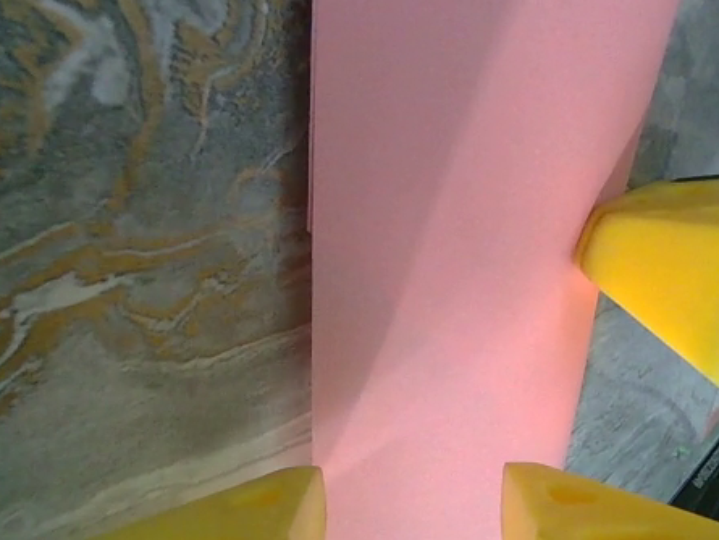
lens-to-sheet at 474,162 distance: 0.103 m
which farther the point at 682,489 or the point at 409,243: The point at 682,489
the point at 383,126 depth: 0.087 m
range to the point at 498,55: 0.097 m
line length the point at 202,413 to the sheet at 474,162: 0.057 m
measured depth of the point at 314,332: 0.094 m
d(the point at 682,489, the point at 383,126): 0.379 m
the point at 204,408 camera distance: 0.085 m
